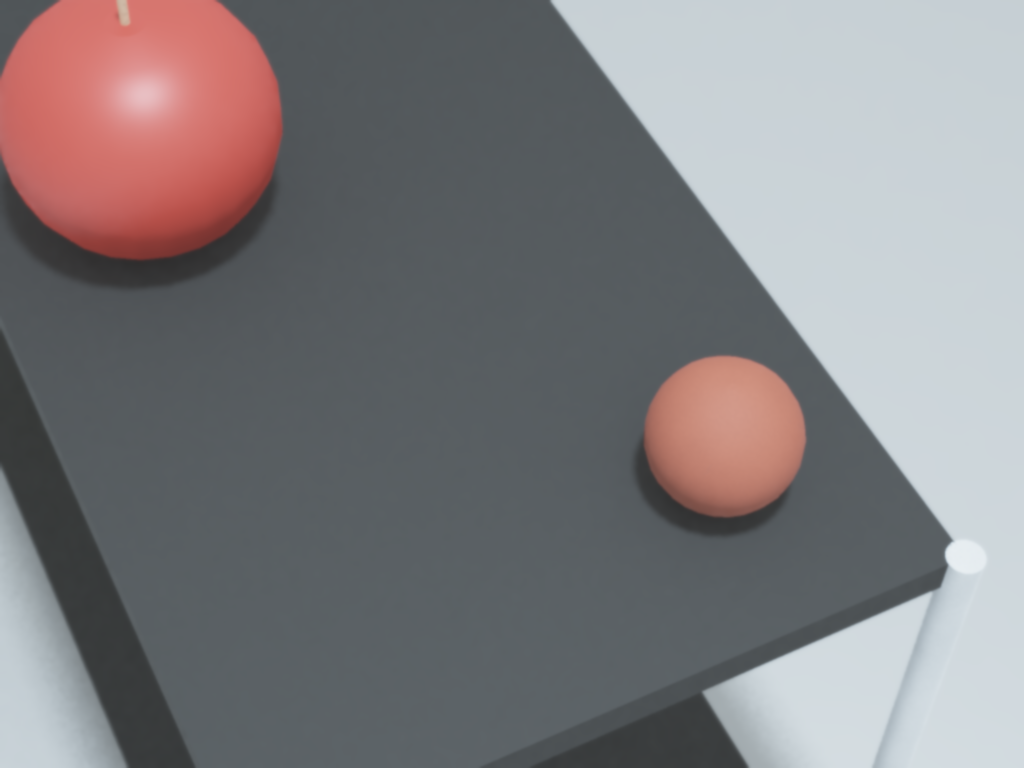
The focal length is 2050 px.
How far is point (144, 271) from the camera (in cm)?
56.5
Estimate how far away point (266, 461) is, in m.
0.526
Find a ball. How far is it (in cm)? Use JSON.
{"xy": [724, 436], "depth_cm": 49.0}
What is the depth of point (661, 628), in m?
0.499
